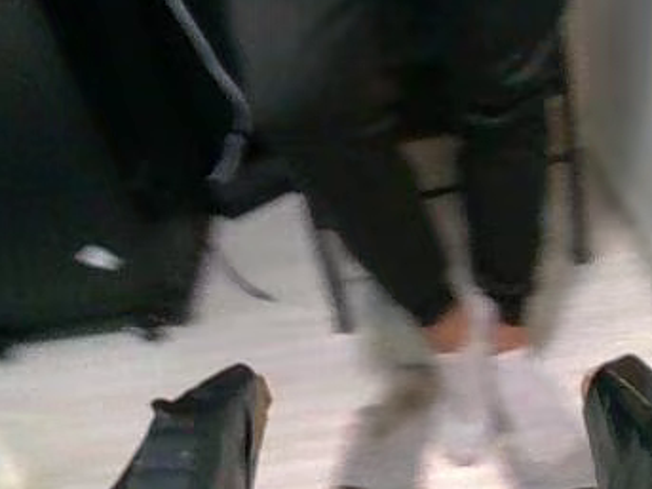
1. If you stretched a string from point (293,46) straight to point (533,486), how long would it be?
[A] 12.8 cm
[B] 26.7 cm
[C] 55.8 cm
C
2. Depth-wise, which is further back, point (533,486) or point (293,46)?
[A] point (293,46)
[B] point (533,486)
B
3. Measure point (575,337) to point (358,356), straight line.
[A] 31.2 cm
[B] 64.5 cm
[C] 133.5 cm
A
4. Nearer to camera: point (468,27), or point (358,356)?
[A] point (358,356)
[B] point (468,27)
B
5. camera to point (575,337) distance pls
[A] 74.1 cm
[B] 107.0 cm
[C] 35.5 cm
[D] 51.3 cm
B
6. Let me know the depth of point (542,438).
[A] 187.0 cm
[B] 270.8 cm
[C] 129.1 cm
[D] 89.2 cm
D
